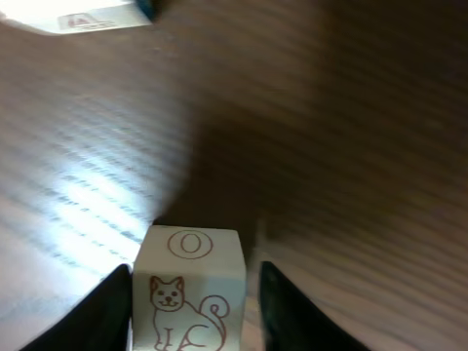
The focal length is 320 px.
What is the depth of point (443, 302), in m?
0.113
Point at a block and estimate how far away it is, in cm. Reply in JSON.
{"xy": [189, 263], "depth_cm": 8.4}
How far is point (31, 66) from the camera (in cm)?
9.9
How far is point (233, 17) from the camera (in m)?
0.093
